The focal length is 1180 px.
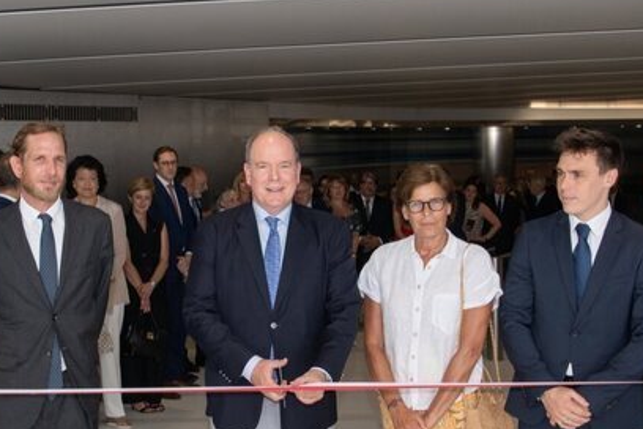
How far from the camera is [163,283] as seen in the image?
9305 mm

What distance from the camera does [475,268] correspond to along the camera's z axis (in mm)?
4292

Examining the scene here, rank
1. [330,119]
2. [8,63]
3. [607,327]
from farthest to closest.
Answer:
[330,119]
[8,63]
[607,327]

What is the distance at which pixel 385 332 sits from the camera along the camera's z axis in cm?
444

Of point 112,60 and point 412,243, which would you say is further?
point 112,60

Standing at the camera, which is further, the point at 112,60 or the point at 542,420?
the point at 112,60

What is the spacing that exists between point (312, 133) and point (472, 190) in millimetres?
3874

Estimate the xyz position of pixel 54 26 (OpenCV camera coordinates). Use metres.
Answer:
(-1.52, -1.07, 6.73)

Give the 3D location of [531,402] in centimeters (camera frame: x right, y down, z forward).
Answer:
(76, 68, 431)

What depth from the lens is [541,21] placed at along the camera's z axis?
7.67 metres

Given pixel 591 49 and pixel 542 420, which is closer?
pixel 542 420

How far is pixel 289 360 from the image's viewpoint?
169 inches

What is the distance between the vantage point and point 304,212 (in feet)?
14.4

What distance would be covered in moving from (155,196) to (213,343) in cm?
521

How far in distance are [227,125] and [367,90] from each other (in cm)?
227

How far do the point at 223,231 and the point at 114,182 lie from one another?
29.7ft

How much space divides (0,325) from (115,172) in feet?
29.3

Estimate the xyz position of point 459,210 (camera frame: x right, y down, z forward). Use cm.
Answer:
(197, -4, 1716)

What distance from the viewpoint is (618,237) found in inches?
167

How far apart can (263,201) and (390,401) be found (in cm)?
86

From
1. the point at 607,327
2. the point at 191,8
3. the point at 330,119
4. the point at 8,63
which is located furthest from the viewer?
the point at 330,119

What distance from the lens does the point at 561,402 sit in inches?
162

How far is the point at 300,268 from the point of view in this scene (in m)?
4.31
